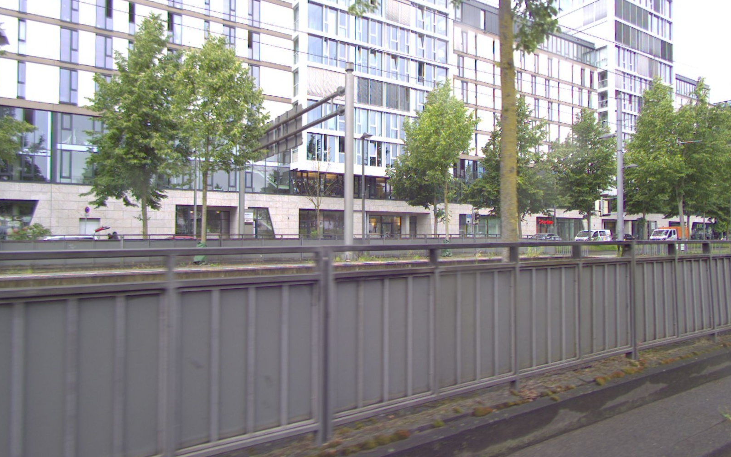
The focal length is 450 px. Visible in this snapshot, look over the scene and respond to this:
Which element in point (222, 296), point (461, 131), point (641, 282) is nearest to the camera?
point (641, 282)

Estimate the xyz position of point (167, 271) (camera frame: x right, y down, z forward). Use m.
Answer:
(-4.74, 0.99, 10.49)

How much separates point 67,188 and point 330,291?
1226 inches

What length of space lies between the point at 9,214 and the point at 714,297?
3820 cm

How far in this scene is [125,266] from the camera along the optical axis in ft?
36.4

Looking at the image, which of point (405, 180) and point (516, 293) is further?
point (405, 180)

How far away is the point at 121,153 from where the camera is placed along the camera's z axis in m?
20.5

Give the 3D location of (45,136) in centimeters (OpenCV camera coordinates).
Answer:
(-2319, -642, 3116)

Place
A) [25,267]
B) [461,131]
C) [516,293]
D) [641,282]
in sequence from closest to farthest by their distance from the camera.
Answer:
1. [516,293]
2. [641,282]
3. [25,267]
4. [461,131]

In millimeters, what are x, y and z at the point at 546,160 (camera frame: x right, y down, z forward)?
(14300, -5211, 36378)

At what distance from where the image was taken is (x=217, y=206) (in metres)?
40.3

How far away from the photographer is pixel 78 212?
32.2m

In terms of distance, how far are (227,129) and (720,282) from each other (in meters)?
11.2

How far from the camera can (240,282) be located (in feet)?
35.8

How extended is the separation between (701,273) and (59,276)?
1081 cm

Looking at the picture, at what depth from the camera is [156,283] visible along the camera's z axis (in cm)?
1016

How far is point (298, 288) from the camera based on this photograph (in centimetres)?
956

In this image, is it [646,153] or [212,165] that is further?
[646,153]

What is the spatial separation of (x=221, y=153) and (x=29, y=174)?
32931mm

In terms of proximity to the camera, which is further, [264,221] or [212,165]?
[264,221]

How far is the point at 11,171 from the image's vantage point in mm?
30311

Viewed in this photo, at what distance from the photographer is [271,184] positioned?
41794mm

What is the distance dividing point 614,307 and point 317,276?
29.7ft
